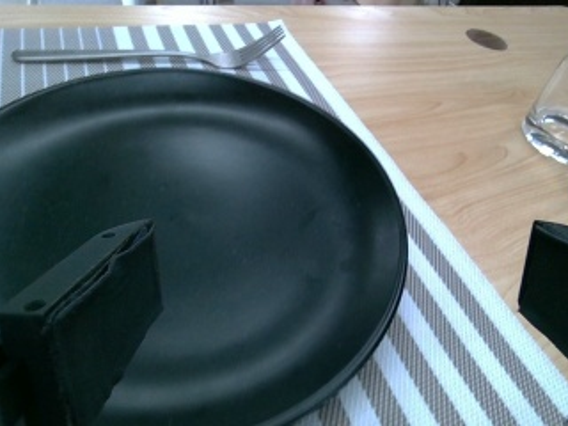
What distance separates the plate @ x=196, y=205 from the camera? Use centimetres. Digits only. 20.3
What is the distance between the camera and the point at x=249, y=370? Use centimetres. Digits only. 14.9
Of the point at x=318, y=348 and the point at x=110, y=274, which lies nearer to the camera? point at x=110, y=274
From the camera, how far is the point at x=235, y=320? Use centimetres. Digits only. 16.6
